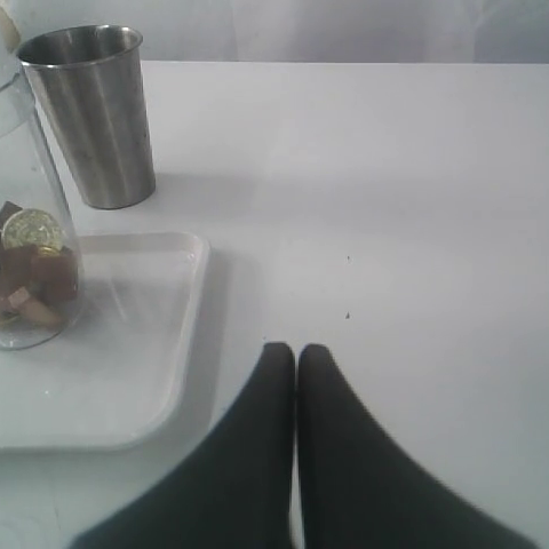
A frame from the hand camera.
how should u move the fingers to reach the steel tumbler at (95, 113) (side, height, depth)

It needs 13.9 cm left, 2.2 cm up and 32.5 cm forward.

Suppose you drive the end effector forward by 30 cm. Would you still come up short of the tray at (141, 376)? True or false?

False.

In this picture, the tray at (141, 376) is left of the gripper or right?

From what I can see, left.

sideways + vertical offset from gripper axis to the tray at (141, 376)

In the gripper's own frame, pointing the fingers straight at the tray at (141, 376) calls for a shift of 8.4 cm left and 10.8 cm down.

